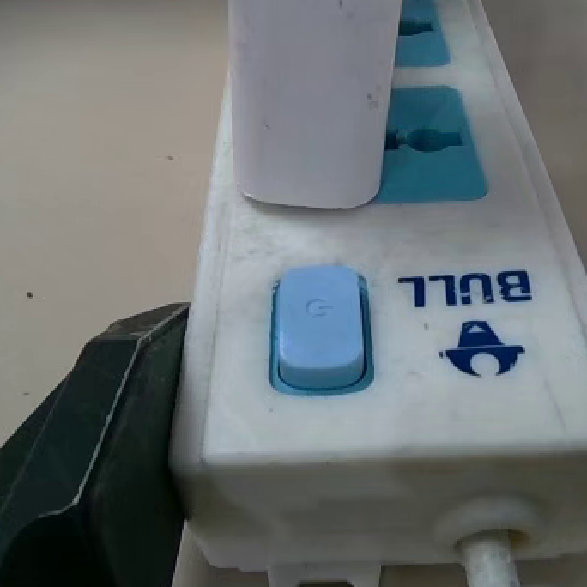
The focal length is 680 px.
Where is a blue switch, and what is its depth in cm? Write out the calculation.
Position in the image: (318, 326)
Opposite edges: (272, 329), (369, 329)
Size in the image = 369 − 272 = 97 px
Real size ≈ 1.2 cm
Distance from the camera = focal length × real size / size in the image = 680 × 1.2 / 97 = 8.4 cm
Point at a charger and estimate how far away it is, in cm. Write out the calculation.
Position in the image: (314, 40)
Opposite edges: (229, 30), (397, 30)
Size in the image = 397 − 229 = 168 px
Real size ≈ 2.2 cm
Distance from the camera = focal length × real size / size in the image = 680 × 2.2 / 168 = 8.9 cm
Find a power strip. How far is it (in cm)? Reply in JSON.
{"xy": [400, 431], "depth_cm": 7.6}
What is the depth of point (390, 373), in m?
0.082
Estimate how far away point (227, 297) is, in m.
0.092
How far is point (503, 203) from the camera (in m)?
0.103
